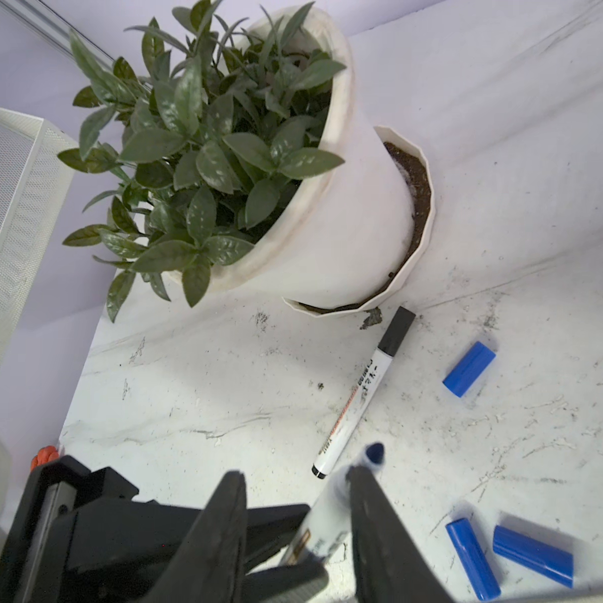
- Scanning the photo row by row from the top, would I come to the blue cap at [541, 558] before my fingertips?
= no
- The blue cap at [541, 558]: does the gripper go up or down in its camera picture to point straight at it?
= down
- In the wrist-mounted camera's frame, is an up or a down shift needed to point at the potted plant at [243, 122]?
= up
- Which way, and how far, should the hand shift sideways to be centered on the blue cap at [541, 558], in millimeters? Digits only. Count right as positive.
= +128
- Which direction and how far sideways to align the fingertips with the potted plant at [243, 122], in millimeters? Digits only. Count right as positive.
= -21
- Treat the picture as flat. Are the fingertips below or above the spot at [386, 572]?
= above
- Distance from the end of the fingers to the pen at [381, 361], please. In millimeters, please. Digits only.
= 167
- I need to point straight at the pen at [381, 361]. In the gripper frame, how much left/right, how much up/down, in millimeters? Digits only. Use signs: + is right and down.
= [+67, +66]
